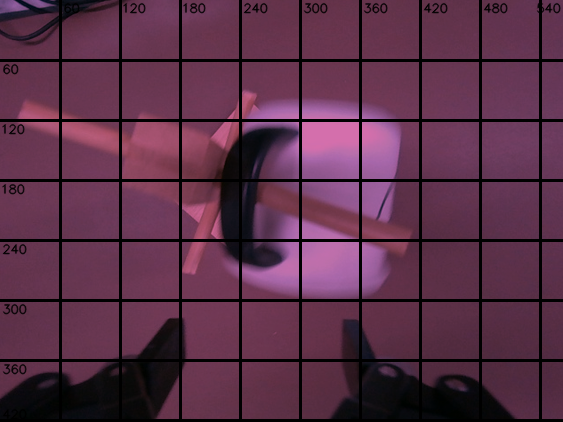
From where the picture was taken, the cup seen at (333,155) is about 15 cm away.
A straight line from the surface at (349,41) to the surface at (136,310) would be 45 cm long.
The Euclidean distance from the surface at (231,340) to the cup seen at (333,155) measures 38 cm.
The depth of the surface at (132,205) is 45 cm.
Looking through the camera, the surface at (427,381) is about 46 cm away.
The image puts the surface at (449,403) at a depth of 10 cm.
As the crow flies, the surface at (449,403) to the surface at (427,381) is 43 cm.
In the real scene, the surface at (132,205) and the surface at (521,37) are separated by 55 cm, point to point.
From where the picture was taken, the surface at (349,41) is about 44 cm away.
